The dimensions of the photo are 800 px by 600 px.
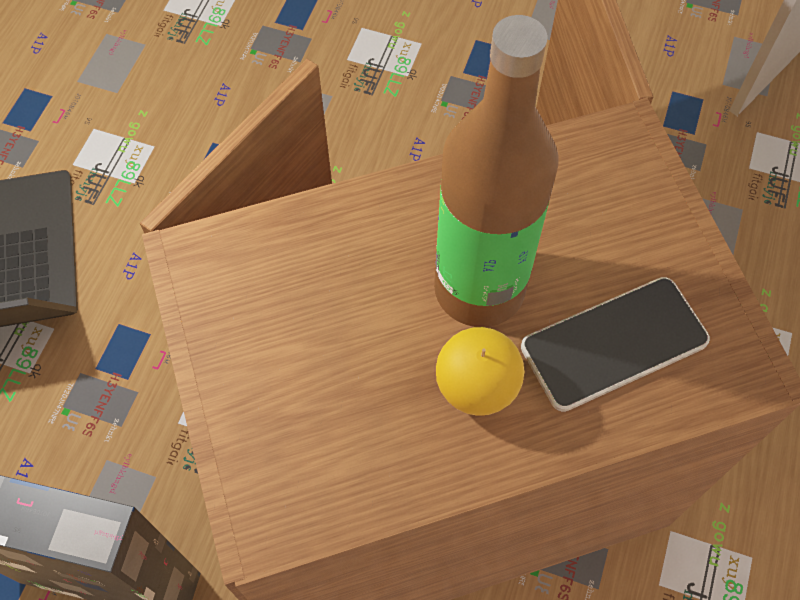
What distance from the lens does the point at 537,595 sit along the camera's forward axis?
1.09 m

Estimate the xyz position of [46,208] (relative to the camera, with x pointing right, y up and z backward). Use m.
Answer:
(-0.481, 0.124, -1.309)

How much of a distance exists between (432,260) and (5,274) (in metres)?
0.71

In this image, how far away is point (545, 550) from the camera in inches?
39.20

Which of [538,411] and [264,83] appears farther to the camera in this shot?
[264,83]

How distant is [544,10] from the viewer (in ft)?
4.85

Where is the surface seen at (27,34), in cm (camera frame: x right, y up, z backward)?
(-56.5, 40.3, -145.9)

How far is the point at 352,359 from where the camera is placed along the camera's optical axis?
30.28 inches

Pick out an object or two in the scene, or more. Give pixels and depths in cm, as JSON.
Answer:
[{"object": "bottle", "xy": [496, 185], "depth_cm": 60.5}]

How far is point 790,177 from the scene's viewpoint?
1.34 meters

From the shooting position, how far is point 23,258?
127.3 cm

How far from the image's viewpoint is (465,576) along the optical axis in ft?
3.21

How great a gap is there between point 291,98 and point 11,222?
1.940ft

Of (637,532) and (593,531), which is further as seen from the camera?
(637,532)

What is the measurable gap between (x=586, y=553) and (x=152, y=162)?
784mm

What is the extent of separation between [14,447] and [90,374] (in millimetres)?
124

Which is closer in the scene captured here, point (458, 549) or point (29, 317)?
point (458, 549)

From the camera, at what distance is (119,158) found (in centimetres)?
135.9
